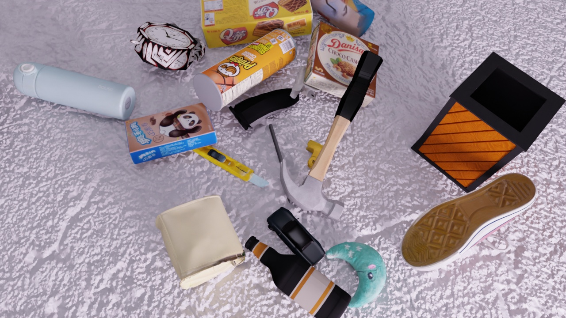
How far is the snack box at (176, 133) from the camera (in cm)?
74.0
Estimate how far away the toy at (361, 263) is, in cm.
66.4
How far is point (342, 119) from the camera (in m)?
0.72
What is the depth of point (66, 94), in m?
0.72
